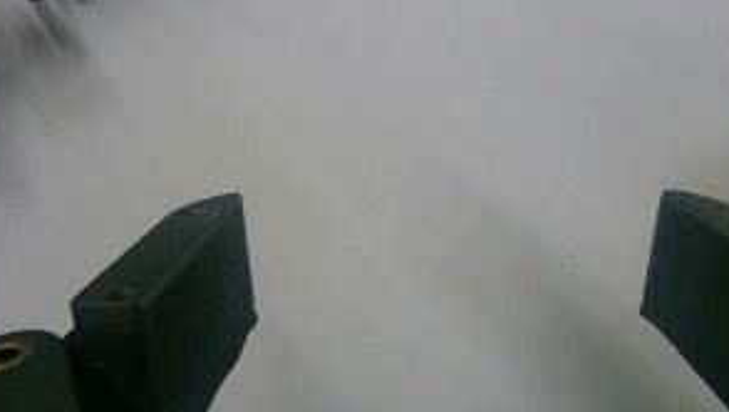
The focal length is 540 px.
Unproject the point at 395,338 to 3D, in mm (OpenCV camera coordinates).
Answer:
(9, 38, 154)

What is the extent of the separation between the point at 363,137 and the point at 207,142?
7.3 centimetres

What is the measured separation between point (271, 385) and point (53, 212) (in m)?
0.149

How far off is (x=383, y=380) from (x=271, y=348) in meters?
0.039

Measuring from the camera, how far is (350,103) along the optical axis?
0.209m

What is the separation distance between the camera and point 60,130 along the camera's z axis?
0.280m

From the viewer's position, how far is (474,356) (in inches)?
5.59

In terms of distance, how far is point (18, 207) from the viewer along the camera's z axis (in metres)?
0.261

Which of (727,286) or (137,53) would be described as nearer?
(727,286)

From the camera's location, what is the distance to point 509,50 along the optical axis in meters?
0.193

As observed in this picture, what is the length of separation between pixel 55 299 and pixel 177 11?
160 millimetres

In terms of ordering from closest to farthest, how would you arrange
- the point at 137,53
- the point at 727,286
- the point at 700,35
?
the point at 727,286
the point at 700,35
the point at 137,53

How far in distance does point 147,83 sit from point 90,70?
0.049 m

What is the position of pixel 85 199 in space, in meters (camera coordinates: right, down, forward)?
(-0.120, -0.002, 0.244)

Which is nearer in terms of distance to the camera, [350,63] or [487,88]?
[487,88]

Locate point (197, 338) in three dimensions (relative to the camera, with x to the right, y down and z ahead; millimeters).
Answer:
(-25, 20, 81)

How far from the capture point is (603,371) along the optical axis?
12.7 cm

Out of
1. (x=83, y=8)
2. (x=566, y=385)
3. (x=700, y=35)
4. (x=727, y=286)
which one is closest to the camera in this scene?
(x=727, y=286)

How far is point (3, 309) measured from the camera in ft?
0.751

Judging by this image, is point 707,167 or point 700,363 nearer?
point 700,363

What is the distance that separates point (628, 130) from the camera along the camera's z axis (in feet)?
0.520

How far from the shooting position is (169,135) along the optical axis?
0.244 meters

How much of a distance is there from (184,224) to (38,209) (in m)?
0.201
